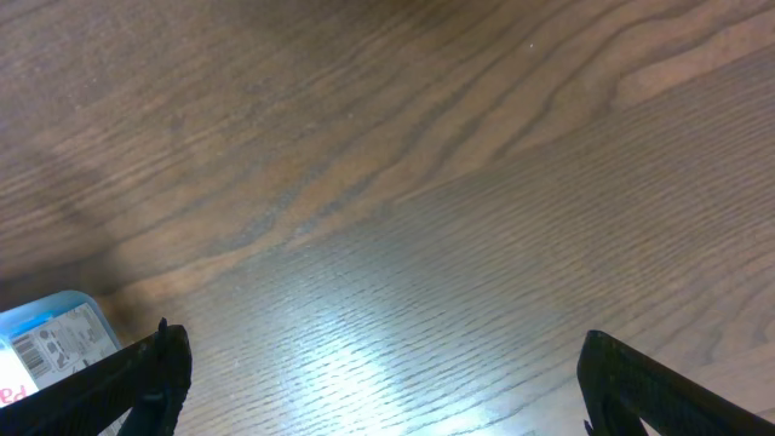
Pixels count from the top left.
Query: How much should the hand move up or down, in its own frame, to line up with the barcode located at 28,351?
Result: down 0.079 m
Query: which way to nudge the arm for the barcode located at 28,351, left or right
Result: left
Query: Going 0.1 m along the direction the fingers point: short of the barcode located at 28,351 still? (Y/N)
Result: N
